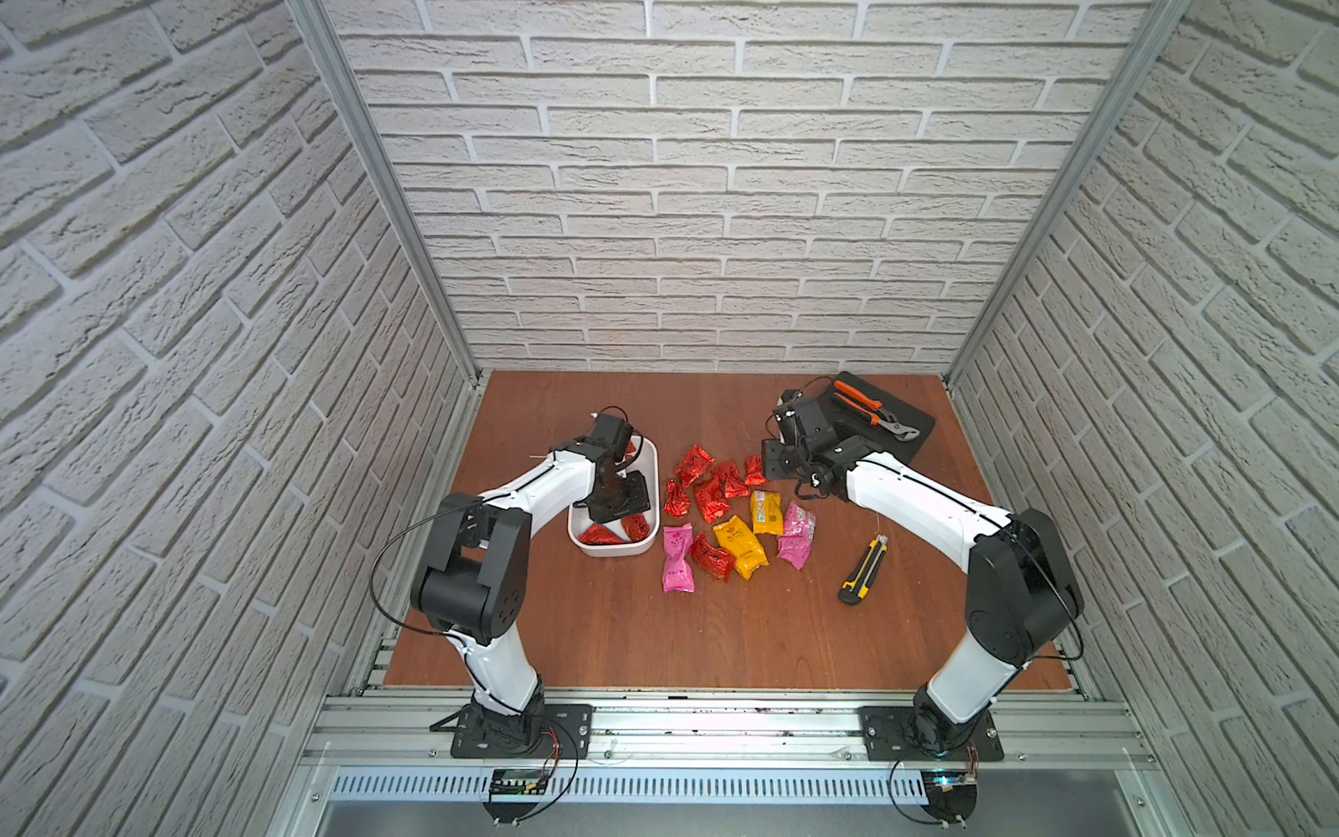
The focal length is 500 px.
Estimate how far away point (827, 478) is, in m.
0.65
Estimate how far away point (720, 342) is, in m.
1.20
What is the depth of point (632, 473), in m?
0.87
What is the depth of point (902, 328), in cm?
117.2
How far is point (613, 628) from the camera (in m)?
0.86
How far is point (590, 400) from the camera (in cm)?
117.9
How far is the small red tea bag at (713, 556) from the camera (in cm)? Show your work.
Edge pixels: (694, 537), (732, 575)
Actual span: about 9.2 cm
Span in pixels = sqrt((732 - 694)^2 + (575 - 537)^2) = 54 px
Distance = focal length * actual span / span in pixels = 500 * 9.2 / 54 = 85.2 cm
